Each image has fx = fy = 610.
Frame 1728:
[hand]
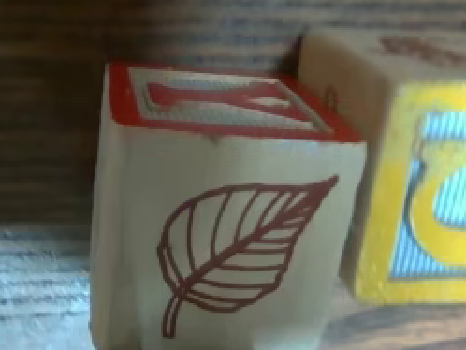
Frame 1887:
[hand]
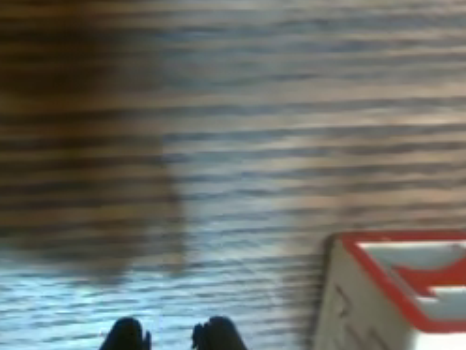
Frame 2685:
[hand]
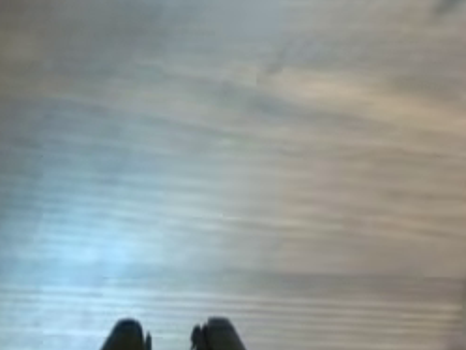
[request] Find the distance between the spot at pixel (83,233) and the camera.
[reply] About 194 mm.
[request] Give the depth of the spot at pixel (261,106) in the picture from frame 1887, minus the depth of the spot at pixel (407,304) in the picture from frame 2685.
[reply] -141 mm.
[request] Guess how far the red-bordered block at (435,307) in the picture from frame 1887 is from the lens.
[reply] About 96 mm.
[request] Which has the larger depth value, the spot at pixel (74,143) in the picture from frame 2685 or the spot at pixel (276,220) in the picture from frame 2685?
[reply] The spot at pixel (276,220) in the picture from frame 2685.
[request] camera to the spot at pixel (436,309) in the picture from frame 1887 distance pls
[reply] About 96 mm.
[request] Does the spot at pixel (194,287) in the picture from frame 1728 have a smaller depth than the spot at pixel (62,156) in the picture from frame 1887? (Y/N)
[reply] Y.
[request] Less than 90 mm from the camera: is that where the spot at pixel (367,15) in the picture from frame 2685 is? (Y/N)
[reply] N.
